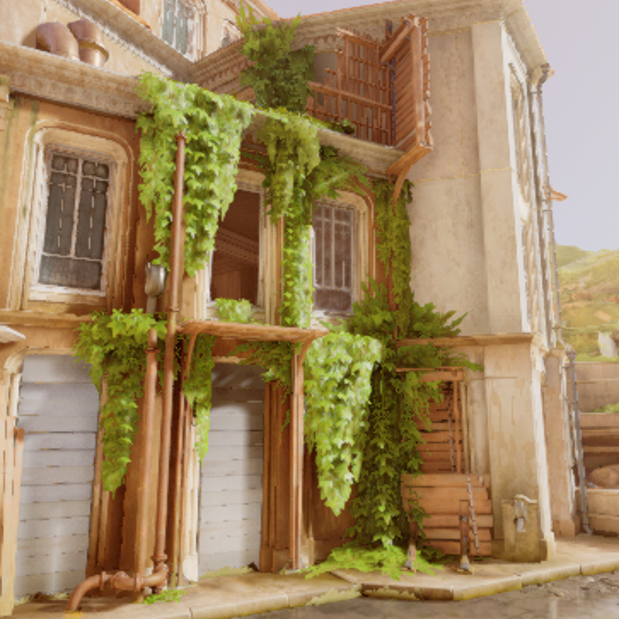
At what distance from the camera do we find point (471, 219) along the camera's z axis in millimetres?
12340

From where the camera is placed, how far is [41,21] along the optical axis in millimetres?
13147

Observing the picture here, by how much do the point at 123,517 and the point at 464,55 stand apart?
12542mm

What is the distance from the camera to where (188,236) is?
10682 millimetres

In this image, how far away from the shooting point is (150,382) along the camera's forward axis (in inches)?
368

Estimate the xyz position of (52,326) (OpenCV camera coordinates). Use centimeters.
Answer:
(-423, 30, 961)

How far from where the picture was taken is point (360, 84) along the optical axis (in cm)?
1397

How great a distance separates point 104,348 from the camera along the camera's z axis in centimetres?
972

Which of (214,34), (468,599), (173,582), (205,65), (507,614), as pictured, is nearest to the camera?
(507,614)

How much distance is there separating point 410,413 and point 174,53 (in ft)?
38.2

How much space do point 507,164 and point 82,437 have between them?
33.9 ft

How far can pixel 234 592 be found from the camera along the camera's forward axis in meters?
8.92

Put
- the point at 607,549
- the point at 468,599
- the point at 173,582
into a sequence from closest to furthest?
the point at 468,599 → the point at 173,582 → the point at 607,549

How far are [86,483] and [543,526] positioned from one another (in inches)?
336

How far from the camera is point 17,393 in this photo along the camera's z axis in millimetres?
9403

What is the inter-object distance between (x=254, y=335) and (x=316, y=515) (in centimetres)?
394

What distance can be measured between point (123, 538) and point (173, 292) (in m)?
4.17

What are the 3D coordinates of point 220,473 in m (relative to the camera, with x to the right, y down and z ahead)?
(-1.62, 3.10, 10.41)

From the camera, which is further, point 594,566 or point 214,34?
point 214,34

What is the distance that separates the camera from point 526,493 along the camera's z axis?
1049 cm

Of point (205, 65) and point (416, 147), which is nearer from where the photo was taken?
point (416, 147)

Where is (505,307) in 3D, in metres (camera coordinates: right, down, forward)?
(4.32, -0.03, 11.53)
